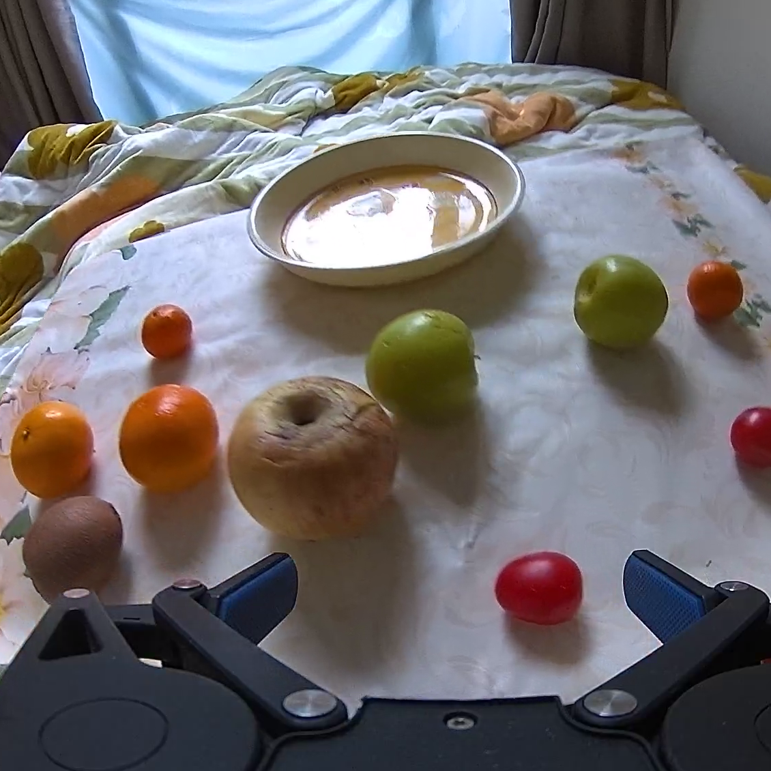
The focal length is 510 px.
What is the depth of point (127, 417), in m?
0.219
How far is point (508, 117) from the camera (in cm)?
79.9
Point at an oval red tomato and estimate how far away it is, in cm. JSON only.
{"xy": [537, 588], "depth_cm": 18.6}
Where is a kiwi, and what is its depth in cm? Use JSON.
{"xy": [71, 548], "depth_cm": 18.8}
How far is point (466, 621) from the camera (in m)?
0.201
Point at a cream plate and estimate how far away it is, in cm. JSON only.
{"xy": [386, 209], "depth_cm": 35.7}
